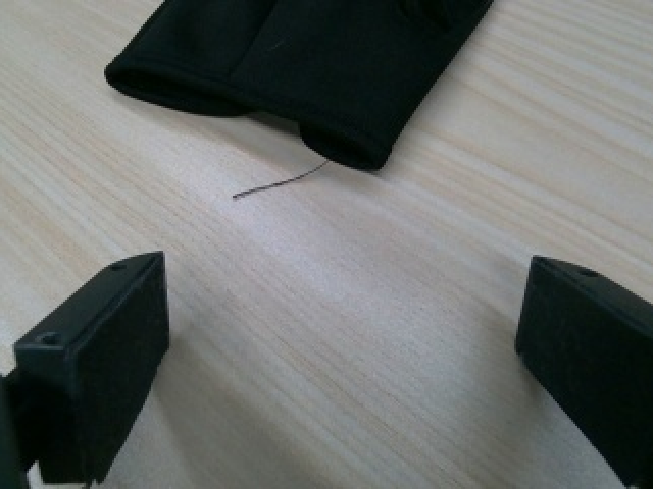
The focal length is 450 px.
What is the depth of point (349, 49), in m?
0.132
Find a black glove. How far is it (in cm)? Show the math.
Location: (317, 62)
Endpoints: (113, 85), (431, 85)
Size in the image = 431 - 113 = 318 px
Actual size ~ 10.0 cm
Distance = focal length * actual size / size in the image = 450 * 10.0 / 318 = 14.2 cm
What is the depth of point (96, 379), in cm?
6.3
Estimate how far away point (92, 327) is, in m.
0.063
